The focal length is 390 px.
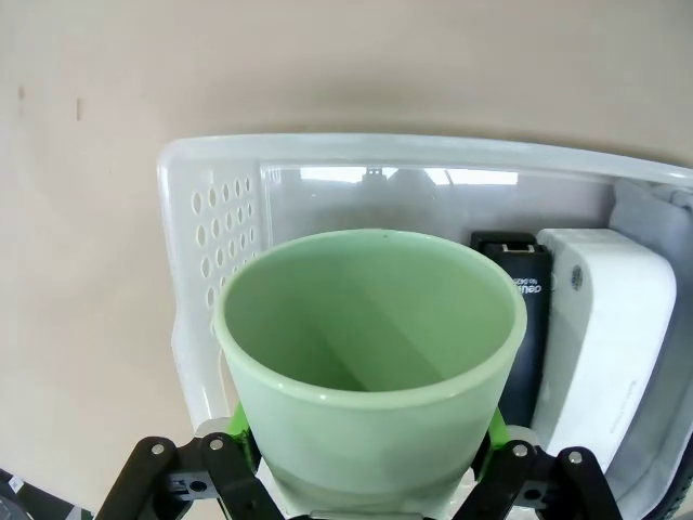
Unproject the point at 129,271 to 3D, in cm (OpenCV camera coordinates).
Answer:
(-13.0, -0.1, 21.9)

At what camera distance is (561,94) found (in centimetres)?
14.9

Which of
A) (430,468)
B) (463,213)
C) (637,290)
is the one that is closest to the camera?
(430,468)

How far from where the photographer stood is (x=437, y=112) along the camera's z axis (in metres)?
0.163

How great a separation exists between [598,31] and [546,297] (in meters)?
0.132

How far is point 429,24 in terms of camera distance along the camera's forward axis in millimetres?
149

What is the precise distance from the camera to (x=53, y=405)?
292mm

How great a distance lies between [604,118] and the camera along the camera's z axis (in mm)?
148

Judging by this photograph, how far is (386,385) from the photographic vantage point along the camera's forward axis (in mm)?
140

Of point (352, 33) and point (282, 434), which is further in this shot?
point (352, 33)

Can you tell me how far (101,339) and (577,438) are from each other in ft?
0.960

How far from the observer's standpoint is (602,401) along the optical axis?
0.127m

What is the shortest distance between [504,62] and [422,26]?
0.131 ft

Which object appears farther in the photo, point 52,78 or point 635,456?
point 52,78

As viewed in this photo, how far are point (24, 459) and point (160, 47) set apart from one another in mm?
547

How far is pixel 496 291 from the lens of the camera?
98 millimetres

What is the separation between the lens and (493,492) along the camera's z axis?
78 mm

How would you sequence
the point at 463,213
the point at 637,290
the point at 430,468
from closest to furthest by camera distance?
the point at 430,468 → the point at 637,290 → the point at 463,213

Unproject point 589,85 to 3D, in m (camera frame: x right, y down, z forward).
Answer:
(0.117, -0.088, 0.144)

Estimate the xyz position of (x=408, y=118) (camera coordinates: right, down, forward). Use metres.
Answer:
(0.031, -0.069, 0.166)

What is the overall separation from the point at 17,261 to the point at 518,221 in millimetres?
346

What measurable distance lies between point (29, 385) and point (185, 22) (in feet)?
1.163
